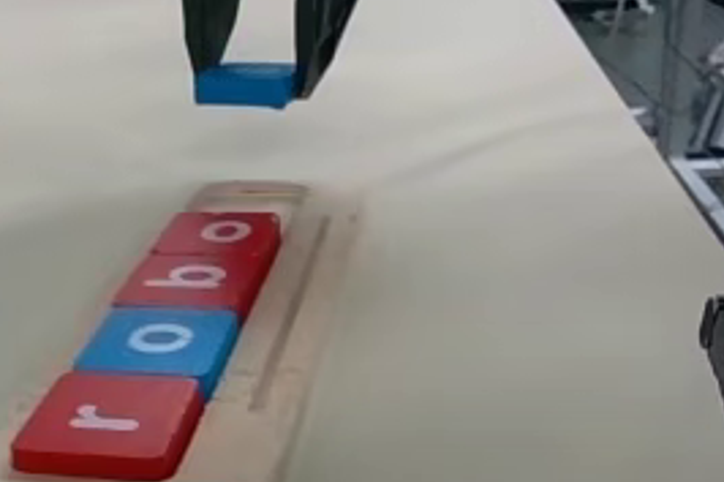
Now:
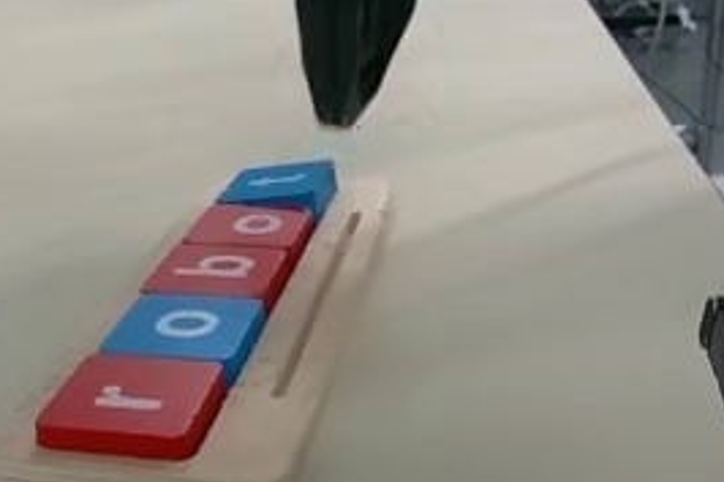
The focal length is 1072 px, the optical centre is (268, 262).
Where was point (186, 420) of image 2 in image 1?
[164, 440]
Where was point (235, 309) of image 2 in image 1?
[208, 321]
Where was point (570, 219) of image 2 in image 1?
[540, 218]
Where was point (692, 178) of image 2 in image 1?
[658, 169]
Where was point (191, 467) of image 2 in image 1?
out of view
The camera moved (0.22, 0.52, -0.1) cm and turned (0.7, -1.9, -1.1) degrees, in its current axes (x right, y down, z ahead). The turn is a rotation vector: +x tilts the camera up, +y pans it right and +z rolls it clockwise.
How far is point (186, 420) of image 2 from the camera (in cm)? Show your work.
Match in image 1: (164, 440)
Lens distortion: small
With the camera's turn undone = (164, 440) rotated by (-0.7, 1.9, 1.1) degrees = (196, 451)
Shift in y = 451 - 420 = 31 px
Pixels from centre = 451 - 262 = 189 px
Depth = (focal length * move down - pixels from centre * move ahead) / shift = (1072 * 0.52 - 189 * (-0.1)) / 31 = (557.44 - (-18.9)) / 31 = 576.34 / 31 = 18.6 cm
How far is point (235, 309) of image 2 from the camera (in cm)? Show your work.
Match in image 1: (208, 321)
Lens distortion: small
With the camera's turn undone = (208, 321) rotated by (-0.7, 1.9, 1.1) degrees = (242, 333)
Shift in y = 333 - 309 = 24 px
Pixels from centre = 333 - 262 = 71 px
Depth = (focal length * move down - pixels from centre * move ahead) / shift = (1072 * 0.52 - 71 * (-0.1)) / 24 = (557.44 - (-7.1)) / 24 = 564.54 / 24 = 23.5 cm
